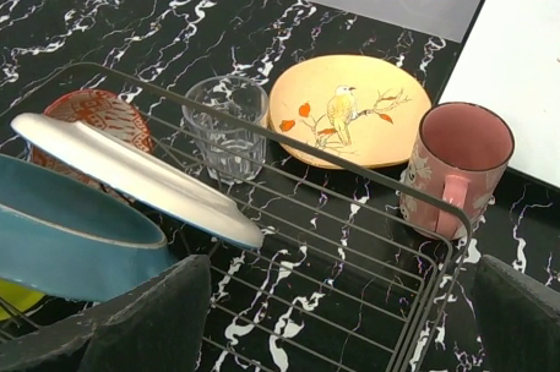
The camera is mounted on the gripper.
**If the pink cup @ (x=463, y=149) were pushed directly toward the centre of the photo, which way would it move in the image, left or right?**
left

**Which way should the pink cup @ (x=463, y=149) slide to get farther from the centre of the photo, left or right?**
right

